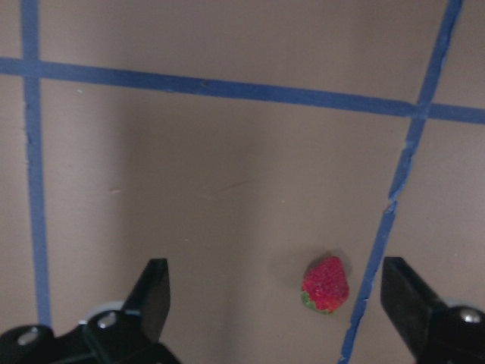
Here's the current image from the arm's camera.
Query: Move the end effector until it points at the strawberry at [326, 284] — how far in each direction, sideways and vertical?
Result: 0.039 m to the right / 0.047 m down.
